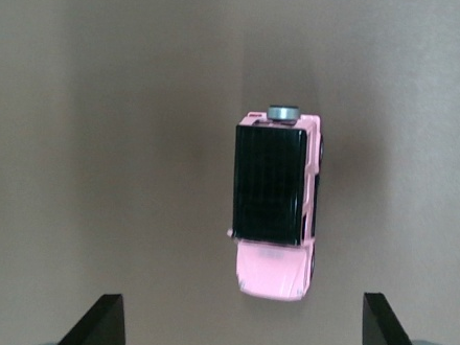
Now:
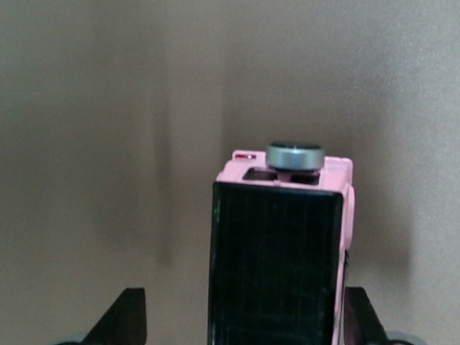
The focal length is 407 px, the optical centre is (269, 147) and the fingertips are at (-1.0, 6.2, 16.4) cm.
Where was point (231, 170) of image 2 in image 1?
[246, 120]
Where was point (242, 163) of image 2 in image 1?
[252, 117]
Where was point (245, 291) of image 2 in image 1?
[253, 185]
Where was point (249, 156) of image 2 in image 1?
[257, 115]
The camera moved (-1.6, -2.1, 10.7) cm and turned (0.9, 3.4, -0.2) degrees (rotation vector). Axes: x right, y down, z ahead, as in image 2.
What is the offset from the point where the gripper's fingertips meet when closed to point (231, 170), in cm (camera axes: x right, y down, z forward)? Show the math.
In image 1: (246, 120)
Lens distortion: small
Without the rotation = (246, 120) rotated by (-0.9, -3.4, 0.2) degrees = (222, 126)
Shift in y = 126 - 170 = -44 px
Pixels from centre = 126 - 147 = -21 px
Depth = (focal length × move down - pixels from centre × move ahead) / shift = (407 × (-2.1) - (-21) × 10.7) / (-44) = (-854.7 - (-224.7)) / (-44) = -630 / (-44) = 14.3 cm
Right of the camera = (x - centre x) × depth / focal length = (231 - 269) × 14.3 / 407 = -1.3 cm
Down from the camera = (y - centre y) × depth / focal length = (170 - 147) × 14.3 / 407 = 0.8 cm
From the fingertips = (right, down, depth) - fingertips = (-1.3, 0.8, 14.3) - (-1.0, 6.2, 16.4) = (-0.3, -5.4, -2.1) cm
Is that point where the fingertips would close? no
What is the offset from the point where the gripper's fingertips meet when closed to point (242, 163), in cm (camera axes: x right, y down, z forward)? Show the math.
In image 1: (252, 117)
Lens distortion: small
Without the rotation = (252, 117) rotated by (-0.9, -3.4, 0.2) degrees = (228, 123)
Shift in y = 123 - 163 = -40 px
Pixels from centre = 123 - 147 = -24 px
Depth = (focal length × move down - pixels from centre × move ahead) / shift = (407 × (-2.1) - (-24) × 10.7) / (-40) = (-854.7 - (-256.8)) / (-40) = -597.9 / (-40) = 14.9 cm
Right of the camera = (x - centre x) × depth / focal length = (242 - 269) × 14.9 / 407 = -1.0 cm
Down from the camera = (y - centre y) × depth / focal length = (163 - 147) × 14.9 / 407 = 0.6 cm
From the fingertips = (right, down, depth) - fingertips = (-1.0, 0.6, 14.9) - (-1.0, 6.2, 16.4) = (0.0, -5.6, -1.5) cm
Is that point where the fingertips would close? no
